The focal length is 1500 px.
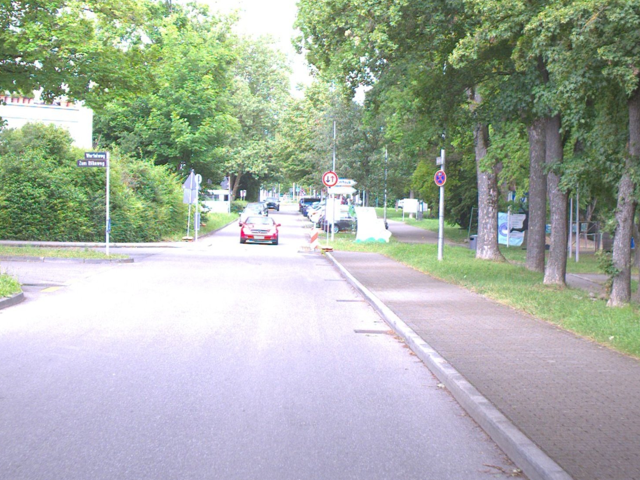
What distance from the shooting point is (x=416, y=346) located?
683 inches

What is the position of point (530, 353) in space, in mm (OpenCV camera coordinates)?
(2156, 1151, 15388)

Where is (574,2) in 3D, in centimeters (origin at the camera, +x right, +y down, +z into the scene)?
(317, -294, 1872)

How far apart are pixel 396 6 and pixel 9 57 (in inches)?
840

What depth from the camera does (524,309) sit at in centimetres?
2216

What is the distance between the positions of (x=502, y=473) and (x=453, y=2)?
59.1 feet

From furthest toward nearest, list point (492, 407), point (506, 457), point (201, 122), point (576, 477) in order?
1. point (201, 122)
2. point (492, 407)
3. point (506, 457)
4. point (576, 477)

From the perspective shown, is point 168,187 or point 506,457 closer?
point 506,457

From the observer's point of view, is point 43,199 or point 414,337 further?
point 43,199

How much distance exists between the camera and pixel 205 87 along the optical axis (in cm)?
7788

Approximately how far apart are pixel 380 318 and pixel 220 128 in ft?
183

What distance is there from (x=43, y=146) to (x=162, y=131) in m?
24.5

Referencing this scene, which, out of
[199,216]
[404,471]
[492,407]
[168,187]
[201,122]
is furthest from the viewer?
[201,122]

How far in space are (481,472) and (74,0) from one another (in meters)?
31.5

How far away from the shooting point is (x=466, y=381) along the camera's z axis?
42.0 feet

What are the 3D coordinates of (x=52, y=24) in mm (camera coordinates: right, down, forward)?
(-8159, -6532, 45488)

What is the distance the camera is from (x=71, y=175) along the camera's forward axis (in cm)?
5324

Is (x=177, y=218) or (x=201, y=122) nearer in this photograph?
(x=177, y=218)

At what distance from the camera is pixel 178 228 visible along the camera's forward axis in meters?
63.2

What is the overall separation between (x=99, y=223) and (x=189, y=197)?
11.0 m

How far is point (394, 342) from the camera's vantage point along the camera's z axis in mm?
17812

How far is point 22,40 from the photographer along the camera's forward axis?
38687 millimetres

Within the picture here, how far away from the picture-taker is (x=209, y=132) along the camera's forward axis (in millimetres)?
77809
